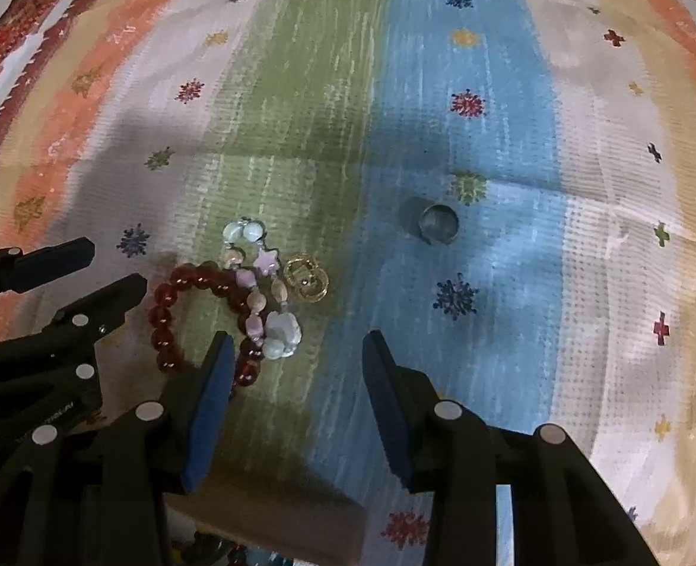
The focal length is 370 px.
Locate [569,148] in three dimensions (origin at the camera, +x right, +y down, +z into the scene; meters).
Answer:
(0.138, -0.077, 0.181)

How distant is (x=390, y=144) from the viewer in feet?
0.634

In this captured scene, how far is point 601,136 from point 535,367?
0.152 metres

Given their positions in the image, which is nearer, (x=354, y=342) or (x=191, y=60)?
(x=354, y=342)

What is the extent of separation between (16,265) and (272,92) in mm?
184

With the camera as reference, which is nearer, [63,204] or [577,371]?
[577,371]

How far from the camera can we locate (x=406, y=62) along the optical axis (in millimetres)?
205

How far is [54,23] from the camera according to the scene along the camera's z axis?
0.292 metres

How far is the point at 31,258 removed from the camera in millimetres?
127

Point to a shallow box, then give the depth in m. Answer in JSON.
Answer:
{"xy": [264, 512], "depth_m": 0.120}

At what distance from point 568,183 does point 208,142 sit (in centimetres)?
22.1

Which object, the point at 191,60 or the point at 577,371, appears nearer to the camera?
the point at 577,371

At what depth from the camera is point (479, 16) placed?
0.210 meters

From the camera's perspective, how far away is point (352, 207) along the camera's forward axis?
0.617ft

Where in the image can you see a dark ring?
(439, 222)

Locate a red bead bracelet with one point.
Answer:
(165, 308)

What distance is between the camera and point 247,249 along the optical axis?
189 mm

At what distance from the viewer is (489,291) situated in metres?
0.172

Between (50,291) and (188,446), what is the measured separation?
0.678 feet

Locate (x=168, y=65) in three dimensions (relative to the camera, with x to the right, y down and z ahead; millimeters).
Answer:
(-139, -173, 226)
